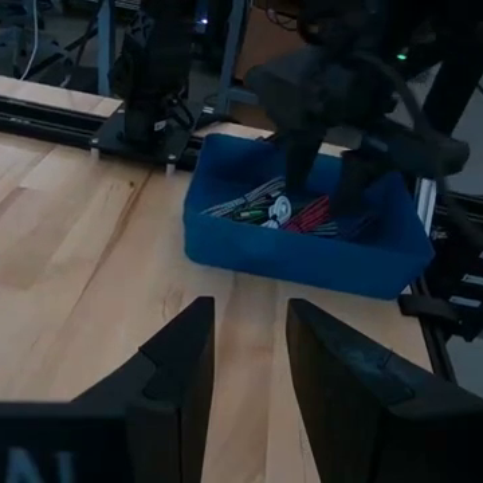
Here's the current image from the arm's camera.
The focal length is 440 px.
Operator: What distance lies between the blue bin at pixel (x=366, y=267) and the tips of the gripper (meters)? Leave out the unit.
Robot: 0.358
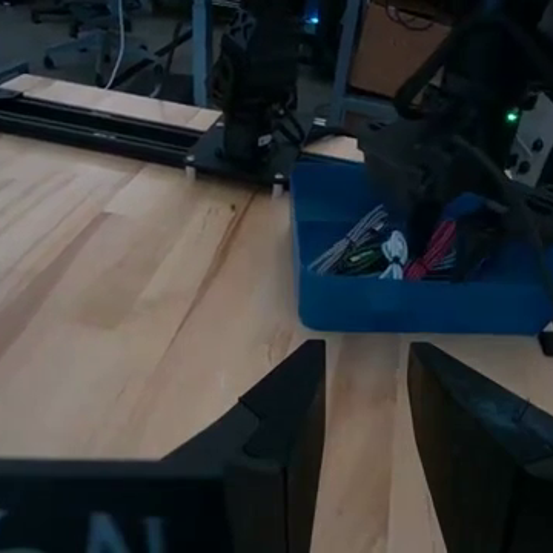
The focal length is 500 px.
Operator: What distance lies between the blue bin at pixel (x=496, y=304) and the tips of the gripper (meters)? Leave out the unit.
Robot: 0.356
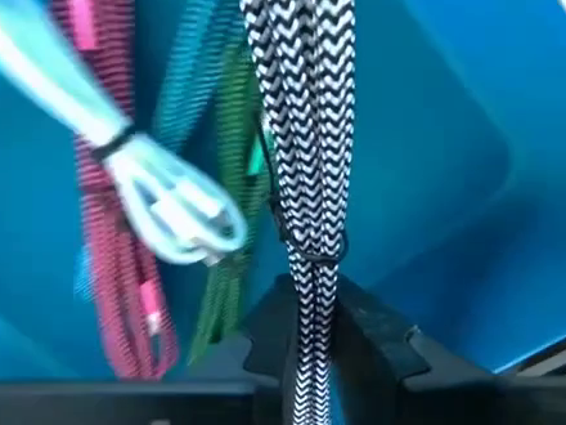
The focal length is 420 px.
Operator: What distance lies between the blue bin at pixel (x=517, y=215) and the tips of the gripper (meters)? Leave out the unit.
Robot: 0.097
